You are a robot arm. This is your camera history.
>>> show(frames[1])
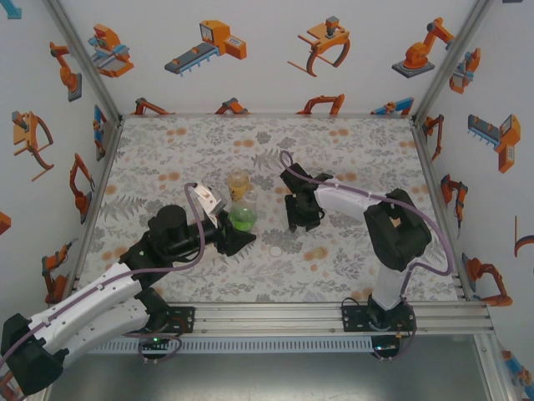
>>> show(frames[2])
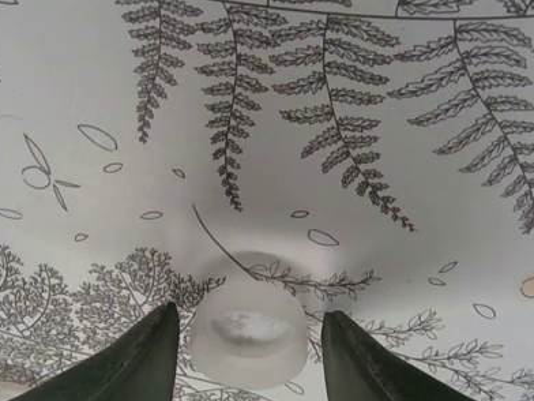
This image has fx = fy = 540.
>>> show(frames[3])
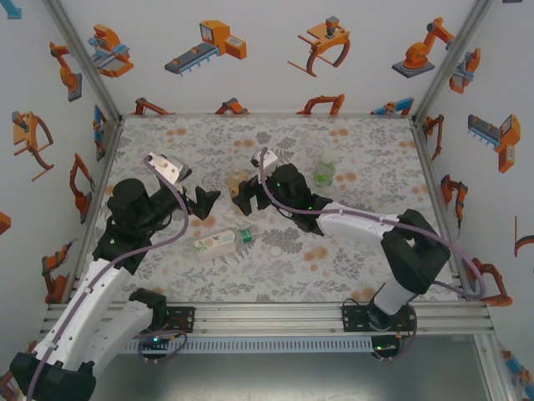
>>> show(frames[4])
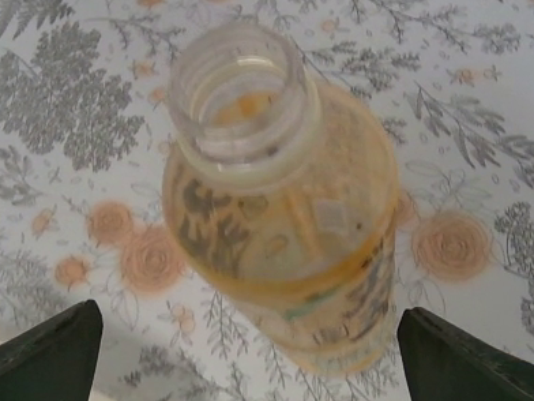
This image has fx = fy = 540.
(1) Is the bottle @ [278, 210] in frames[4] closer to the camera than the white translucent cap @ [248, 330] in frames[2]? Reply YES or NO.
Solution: YES.
